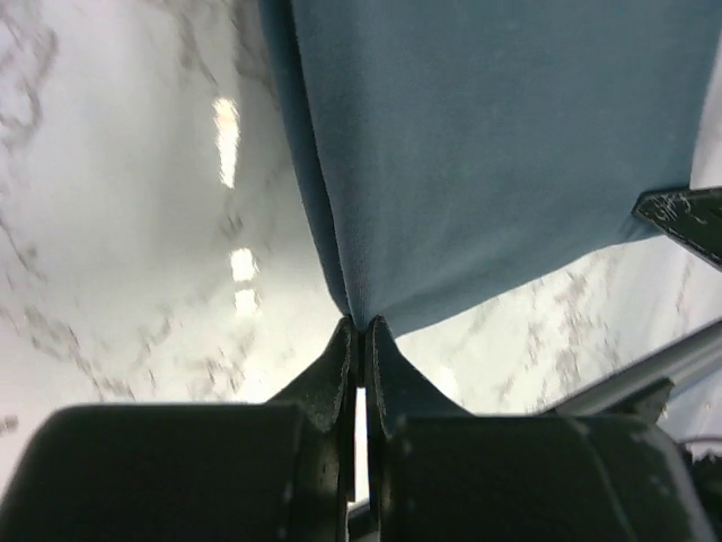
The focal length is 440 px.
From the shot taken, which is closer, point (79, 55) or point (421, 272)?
point (79, 55)

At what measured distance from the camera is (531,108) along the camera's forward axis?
0.201 metres

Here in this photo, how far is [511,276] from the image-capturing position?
24.5 centimetres

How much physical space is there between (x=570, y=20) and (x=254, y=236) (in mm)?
165

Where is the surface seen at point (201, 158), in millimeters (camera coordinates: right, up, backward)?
(-56, 38, -148)

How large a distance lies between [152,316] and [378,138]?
0.106 metres

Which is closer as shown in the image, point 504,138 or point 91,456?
point 91,456

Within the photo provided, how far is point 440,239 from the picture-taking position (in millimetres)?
199

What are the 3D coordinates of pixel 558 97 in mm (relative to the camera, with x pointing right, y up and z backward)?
(90, 82, -206)

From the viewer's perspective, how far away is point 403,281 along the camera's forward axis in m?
0.191

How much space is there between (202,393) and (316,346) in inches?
2.10

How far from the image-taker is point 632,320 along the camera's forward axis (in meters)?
0.381

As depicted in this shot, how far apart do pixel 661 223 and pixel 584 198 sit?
0.058 meters

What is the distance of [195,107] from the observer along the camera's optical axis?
0.460ft

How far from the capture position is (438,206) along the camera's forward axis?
0.192 meters

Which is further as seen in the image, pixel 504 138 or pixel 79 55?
pixel 504 138

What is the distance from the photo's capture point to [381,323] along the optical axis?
0.137m

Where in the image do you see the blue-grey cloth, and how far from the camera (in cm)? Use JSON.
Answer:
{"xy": [486, 147], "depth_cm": 19.7}
